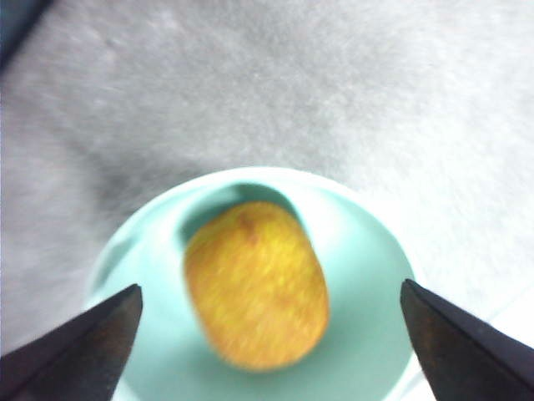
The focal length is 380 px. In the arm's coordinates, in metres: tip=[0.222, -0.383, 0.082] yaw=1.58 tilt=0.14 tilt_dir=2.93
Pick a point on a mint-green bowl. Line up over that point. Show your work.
Mint-green bowl: at (359, 362)
Where the gripper would land: (274, 268)
Offset right in the picture ≈ 0.035 m
Offset up in the picture ≈ -0.045 m
Picture right, in the arm's axes = (cos(yaw), sin(yaw)) = (cos(1.58), sin(1.58)) = (-0.009, 1.000)
Picture up, in the arm's axes = (-sin(yaw), cos(yaw)) = (-1.000, -0.009)
Move = offset right × picture right + offset up × picture up = 0.035 × (-0.009, 1.000) + (-0.045) × (-1.000, -0.009) = (0.045, 0.035) m
Target = tip + move = (0.222, -0.383) + (0.045, 0.035) = (0.267, -0.348) m
Length of the move = √(0.045² + 0.035²) = 0.057 m
Lined up before the move (within 0.02 m)? 0.057 ≥ 0.02, so no
